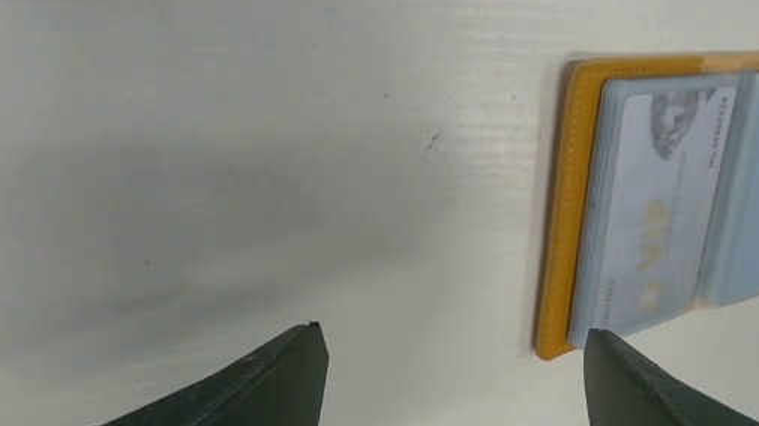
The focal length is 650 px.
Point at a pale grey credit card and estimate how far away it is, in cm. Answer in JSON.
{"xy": [665, 116], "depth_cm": 20.7}
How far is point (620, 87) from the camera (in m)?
0.19
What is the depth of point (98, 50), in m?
0.13
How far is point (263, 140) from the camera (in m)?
0.16
